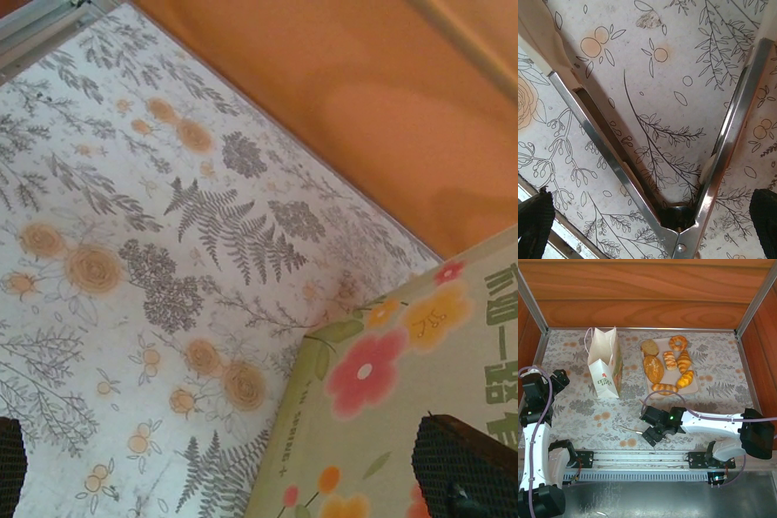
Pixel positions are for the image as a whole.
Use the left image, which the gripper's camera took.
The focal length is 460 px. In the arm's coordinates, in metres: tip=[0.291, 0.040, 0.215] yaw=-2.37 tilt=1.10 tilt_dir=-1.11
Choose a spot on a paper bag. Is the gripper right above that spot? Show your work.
Paper bag: at (445, 375)
Spot straight below the gripper: (22, 511)
Offset right in the picture ≈ 0.167 m
Offset up in the picture ≈ 0.059 m
Picture right, in the arm's axes = (cos(yaw), sin(yaw)) = (cos(-2.37), sin(-2.37)) = (-0.717, -0.697)
Picture up, in the arm's axes = (-sin(yaw), cos(yaw)) = (0.697, -0.717)
Move = offset right × picture right + offset up × picture up = 0.167 × (-0.717, -0.697) + 0.059 × (0.697, -0.717) = (-0.079, -0.159) m
Goal = tip + move = (0.291, 0.040) + (-0.079, -0.159) = (0.212, -0.119) m
Distance to move = √((-0.079)² + (-0.159)²) = 0.178 m
Lined up (within 0.02 m)? 0.178 ≥ 0.02, so no
